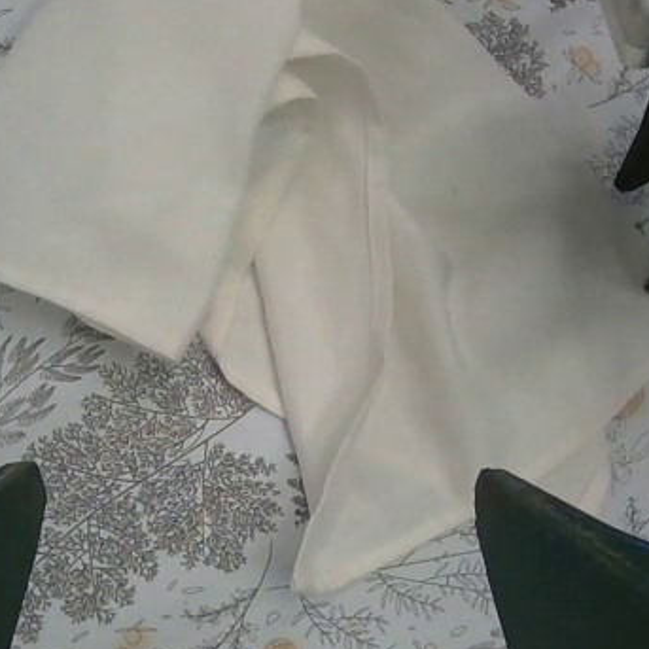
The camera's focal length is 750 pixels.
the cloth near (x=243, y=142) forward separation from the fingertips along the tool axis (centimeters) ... 17.9
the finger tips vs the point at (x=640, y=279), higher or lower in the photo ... lower
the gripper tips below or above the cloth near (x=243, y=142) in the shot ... below
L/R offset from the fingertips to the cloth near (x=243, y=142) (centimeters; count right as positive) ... -0.8
